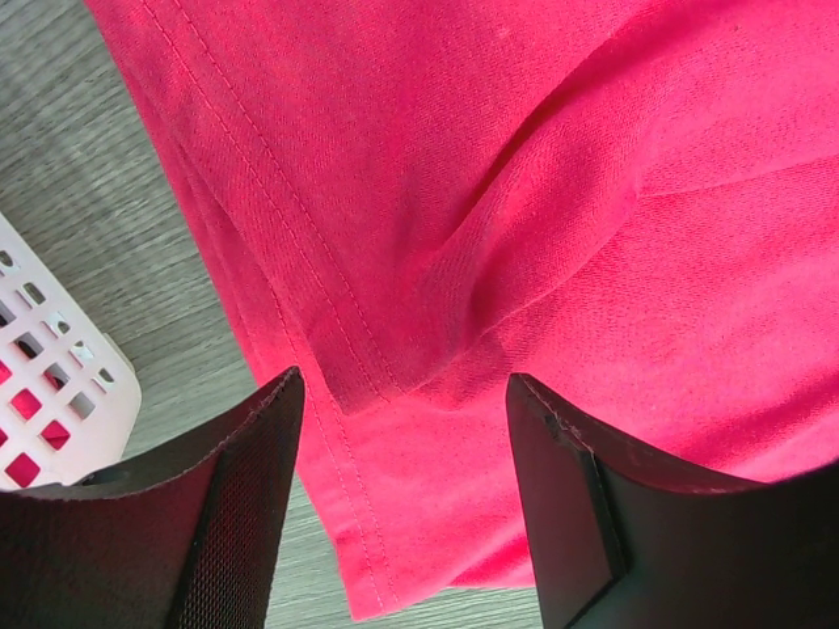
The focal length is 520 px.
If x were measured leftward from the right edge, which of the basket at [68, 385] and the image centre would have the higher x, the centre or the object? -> The object
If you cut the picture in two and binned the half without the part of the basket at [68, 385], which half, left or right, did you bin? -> Right
